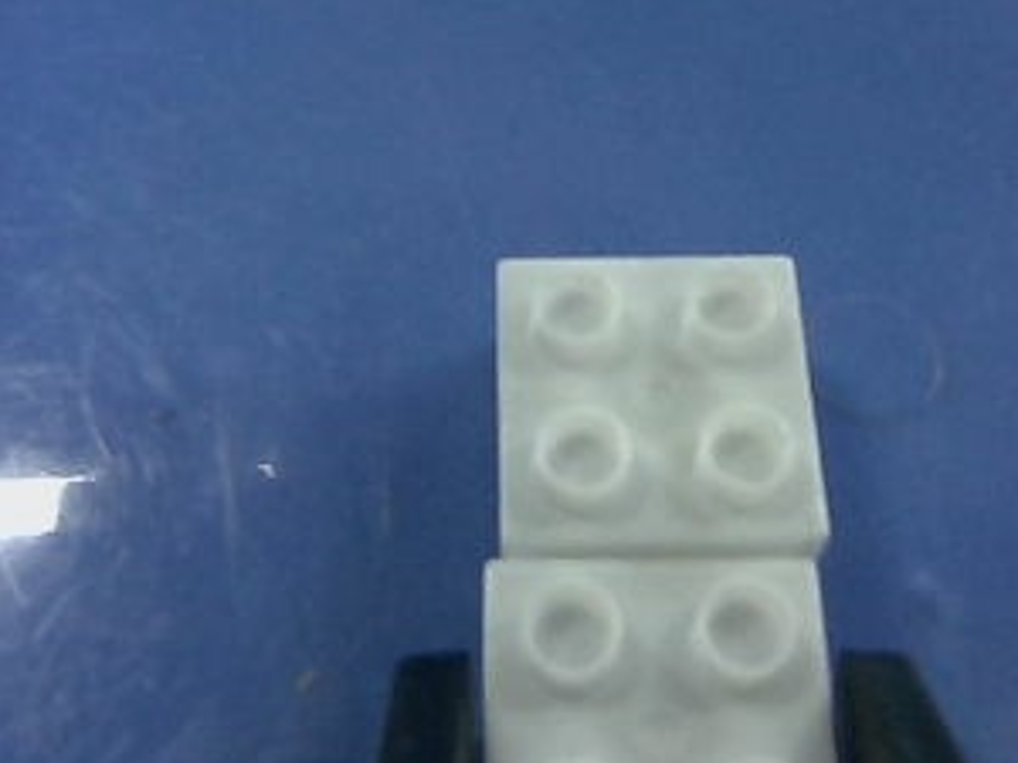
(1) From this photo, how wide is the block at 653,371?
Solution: around 3.2 centimeters
